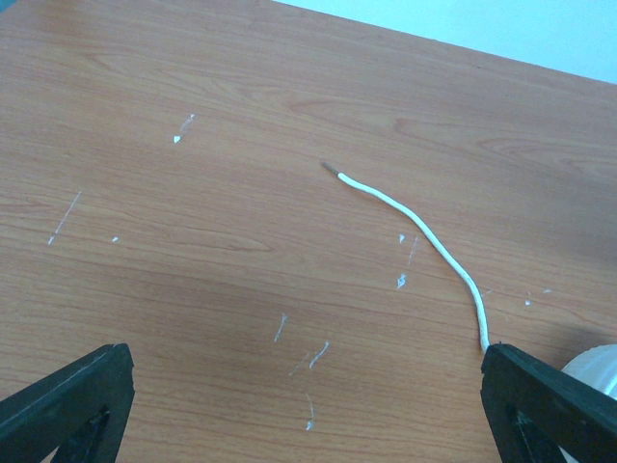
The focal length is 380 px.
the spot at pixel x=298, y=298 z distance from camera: 25.6 centimeters
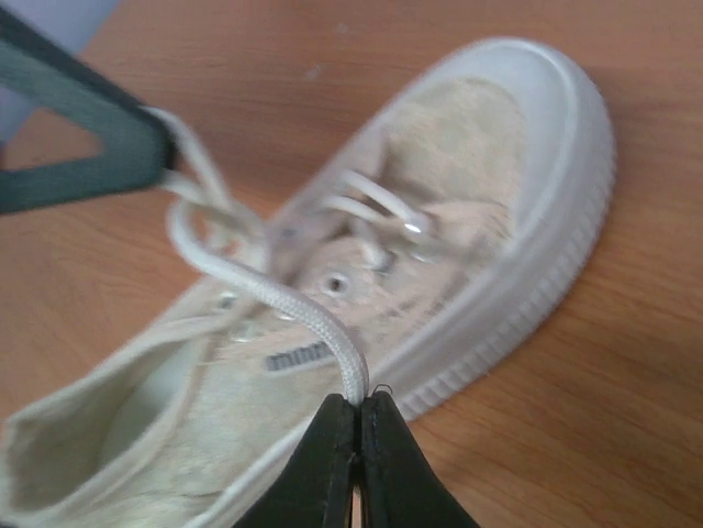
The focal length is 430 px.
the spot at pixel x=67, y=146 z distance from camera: 41.9 centimeters
